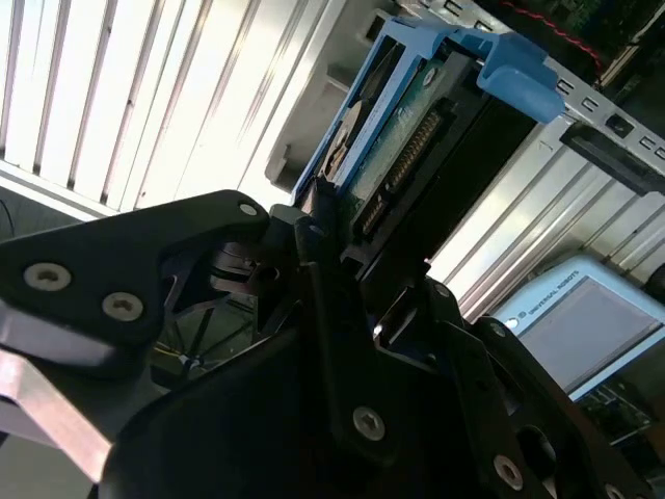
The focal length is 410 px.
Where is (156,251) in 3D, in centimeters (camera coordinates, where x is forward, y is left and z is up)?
(8.2, 3.5, -0.1)

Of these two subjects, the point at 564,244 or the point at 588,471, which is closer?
the point at 588,471

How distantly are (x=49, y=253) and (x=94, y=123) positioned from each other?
0.465m

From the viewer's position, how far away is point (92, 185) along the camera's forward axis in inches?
19.57

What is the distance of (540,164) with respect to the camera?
1.537 ft

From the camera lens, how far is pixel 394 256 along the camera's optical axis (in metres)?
0.124

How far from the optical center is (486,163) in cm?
11.1

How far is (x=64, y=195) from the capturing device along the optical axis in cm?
50.2

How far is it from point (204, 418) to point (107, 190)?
51.8 cm

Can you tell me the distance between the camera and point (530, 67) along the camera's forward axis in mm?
97

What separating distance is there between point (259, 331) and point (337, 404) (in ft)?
0.148

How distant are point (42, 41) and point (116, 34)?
3.07 inches

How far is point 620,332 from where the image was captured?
0.560m

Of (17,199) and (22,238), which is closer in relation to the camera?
(22,238)

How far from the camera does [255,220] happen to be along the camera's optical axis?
10.6cm

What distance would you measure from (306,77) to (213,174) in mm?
156

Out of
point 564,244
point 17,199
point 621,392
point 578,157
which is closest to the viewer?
point 578,157

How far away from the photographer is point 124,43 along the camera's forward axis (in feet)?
1.353

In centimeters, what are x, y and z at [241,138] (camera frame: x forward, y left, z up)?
(46.3, 10.0, 12.2)

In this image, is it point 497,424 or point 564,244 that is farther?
point 564,244

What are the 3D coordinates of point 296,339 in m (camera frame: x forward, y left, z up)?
(0.084, 0.007, -0.019)

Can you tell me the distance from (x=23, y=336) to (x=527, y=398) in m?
0.104

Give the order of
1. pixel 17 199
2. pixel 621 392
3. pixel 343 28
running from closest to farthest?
pixel 343 28 < pixel 17 199 < pixel 621 392
